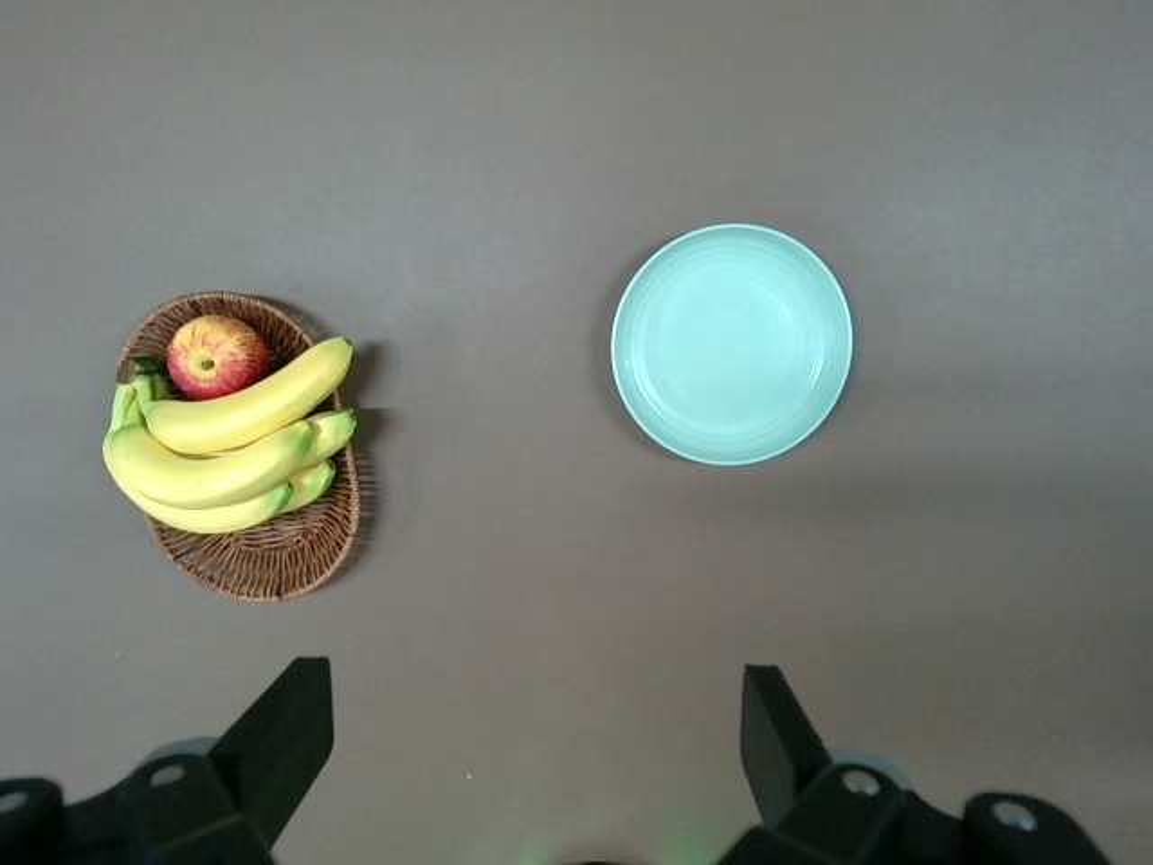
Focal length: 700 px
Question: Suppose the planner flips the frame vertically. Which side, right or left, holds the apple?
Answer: Left.

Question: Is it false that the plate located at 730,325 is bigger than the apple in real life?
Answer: No.

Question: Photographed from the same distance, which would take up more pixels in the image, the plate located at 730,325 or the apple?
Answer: The plate.

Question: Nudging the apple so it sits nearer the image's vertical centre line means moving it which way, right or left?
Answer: Right.

